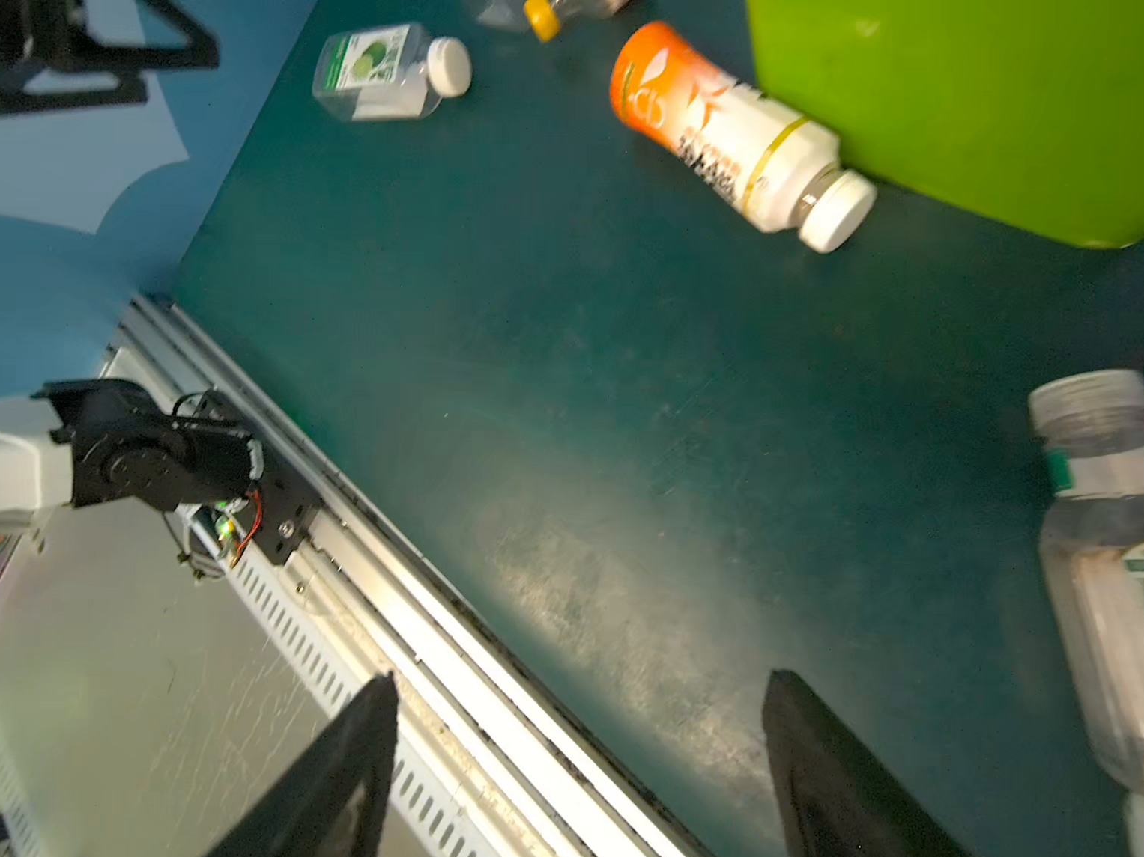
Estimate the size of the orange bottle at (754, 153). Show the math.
Actual span ≈ 18.5 cm
Endpoints: (616, 64), (860, 222)
Span in the image = √((860 - 616)² + (222 - 64)²) = 291 px
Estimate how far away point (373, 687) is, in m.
0.09
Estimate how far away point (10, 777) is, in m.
0.56
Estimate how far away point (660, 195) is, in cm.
37.3
